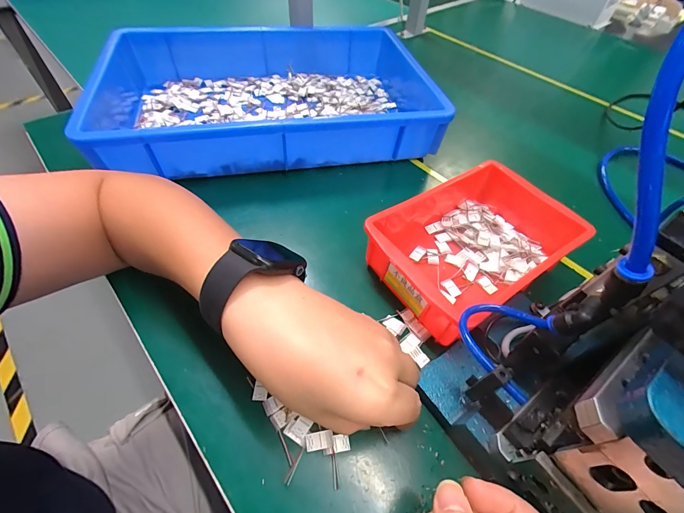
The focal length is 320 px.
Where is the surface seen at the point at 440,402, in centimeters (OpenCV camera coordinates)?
(7.7, 11.4, 25.2)

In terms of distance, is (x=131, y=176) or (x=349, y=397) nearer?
(x=349, y=397)

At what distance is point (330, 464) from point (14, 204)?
12.24 inches

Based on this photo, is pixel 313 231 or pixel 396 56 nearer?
pixel 313 231

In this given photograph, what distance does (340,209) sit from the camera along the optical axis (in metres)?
0.392

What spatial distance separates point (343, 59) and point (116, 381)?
104.2 cm

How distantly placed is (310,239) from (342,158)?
13.5 cm

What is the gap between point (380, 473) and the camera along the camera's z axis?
0.236 m

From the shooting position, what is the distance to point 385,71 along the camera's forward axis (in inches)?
23.25

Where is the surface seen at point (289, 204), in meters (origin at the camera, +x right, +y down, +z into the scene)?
(-0.064, -0.063, 0.393)

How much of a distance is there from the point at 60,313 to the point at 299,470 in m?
1.015

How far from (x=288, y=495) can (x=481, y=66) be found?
0.805 m

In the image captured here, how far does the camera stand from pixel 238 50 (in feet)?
1.680

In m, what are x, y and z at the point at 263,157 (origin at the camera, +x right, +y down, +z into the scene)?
(-0.096, -0.121, 0.392)

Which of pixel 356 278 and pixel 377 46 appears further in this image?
pixel 377 46

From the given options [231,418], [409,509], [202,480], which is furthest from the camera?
[202,480]

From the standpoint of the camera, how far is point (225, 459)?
235 mm

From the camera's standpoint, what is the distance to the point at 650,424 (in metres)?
0.108

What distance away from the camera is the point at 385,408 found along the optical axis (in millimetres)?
182

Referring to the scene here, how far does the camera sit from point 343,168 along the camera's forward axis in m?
0.441

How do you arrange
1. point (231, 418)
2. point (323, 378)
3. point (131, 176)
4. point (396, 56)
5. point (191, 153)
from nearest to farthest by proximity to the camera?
point (323, 378) → point (231, 418) → point (131, 176) → point (191, 153) → point (396, 56)

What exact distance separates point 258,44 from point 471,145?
1.248ft

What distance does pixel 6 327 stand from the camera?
0.891m
